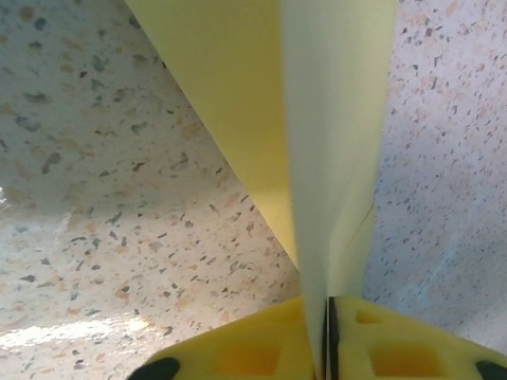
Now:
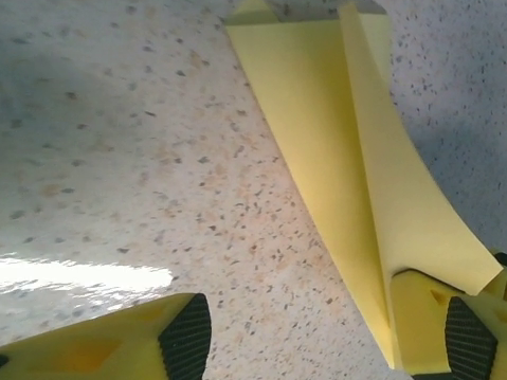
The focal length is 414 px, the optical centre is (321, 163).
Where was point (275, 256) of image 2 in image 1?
[170, 293]
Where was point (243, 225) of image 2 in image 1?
[96, 265]
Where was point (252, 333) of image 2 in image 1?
out of view
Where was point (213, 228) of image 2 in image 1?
[30, 278]
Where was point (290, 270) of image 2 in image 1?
[201, 304]
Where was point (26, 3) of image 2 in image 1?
out of view
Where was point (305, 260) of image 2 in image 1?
[226, 289]
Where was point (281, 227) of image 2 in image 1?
[171, 256]
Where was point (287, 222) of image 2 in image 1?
[183, 249]
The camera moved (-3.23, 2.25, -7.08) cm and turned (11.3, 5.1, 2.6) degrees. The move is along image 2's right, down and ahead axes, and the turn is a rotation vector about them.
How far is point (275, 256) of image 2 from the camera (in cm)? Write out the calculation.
Same point in image 1: (170, 293)
Lens distortion: small
Corrected for the turn = (170, 293) rotated by (-11.3, -5.1, -2.6) degrees = (119, 406)
Disparity in x = 119 − 275 = -156 px
Pixels from centre = 119 − 321 = -202 px
Depth = (focal length × move right − pixels from centre × move ahead) ÷ disparity = (414 × (-3.23) − (-202) × (-7.08)) ÷ (-156) = (-1337.22 − 1430.16) ÷ (-156) = -2767.38 ÷ (-156) = 17.7 cm
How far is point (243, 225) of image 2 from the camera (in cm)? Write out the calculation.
Same point in image 1: (96, 265)
Lens distortion: small
Corrected for the turn = (96, 265) rotated by (-11.3, -5.1, -2.6) degrees = (33, 379)
Disparity in x = 33 − 243 = -210 px
Pixels from centre = 33 − 321 = -288 px
Depth = (focal length × move right − pixels from centre × move ahead) ÷ disparity = (414 × (-3.23) − (-288) × (-7.08)) ÷ (-210) = (-1337.22 − 2039.04) ÷ (-210) = -3376.26 ÷ (-210) = 16.1 cm
